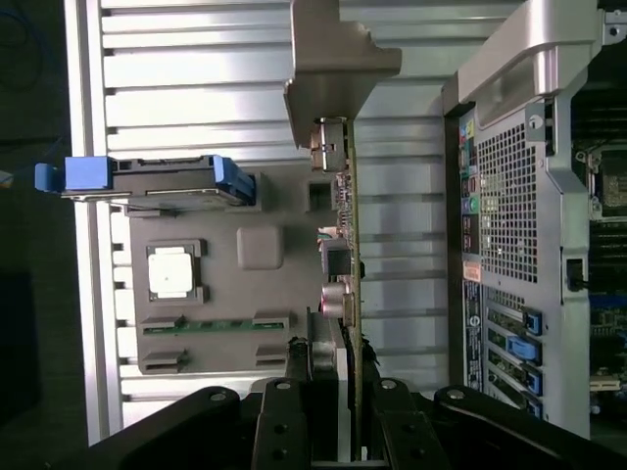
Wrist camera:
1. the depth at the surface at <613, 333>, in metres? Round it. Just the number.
0.38
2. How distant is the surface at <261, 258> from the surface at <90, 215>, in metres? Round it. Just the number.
0.24
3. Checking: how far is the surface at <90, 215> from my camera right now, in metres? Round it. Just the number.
0.39
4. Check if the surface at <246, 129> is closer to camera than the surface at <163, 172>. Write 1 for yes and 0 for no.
0
